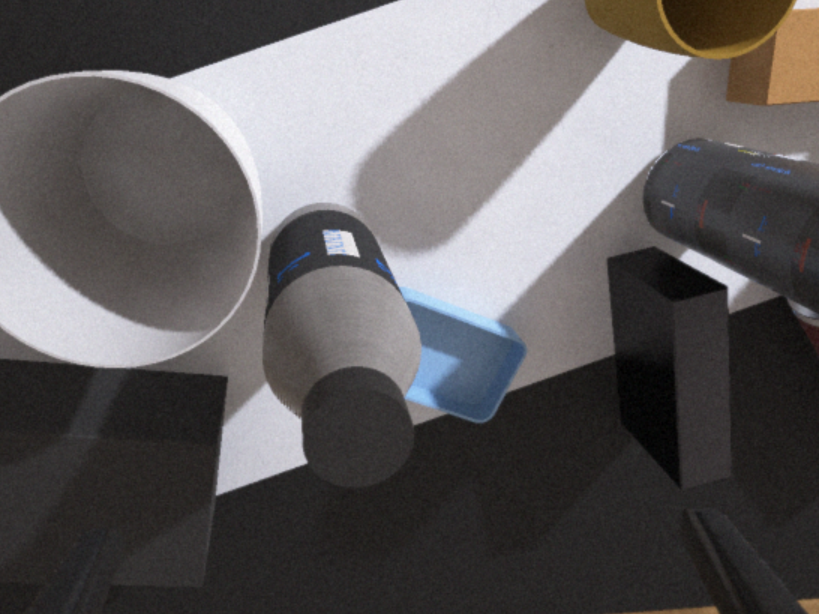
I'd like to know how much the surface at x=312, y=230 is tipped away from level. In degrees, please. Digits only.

90

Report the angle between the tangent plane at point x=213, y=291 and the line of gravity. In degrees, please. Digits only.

4

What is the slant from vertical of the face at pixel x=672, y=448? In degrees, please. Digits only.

2

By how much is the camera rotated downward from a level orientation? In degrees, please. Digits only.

65

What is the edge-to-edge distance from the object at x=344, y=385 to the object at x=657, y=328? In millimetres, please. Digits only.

123

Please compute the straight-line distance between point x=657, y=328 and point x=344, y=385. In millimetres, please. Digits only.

194

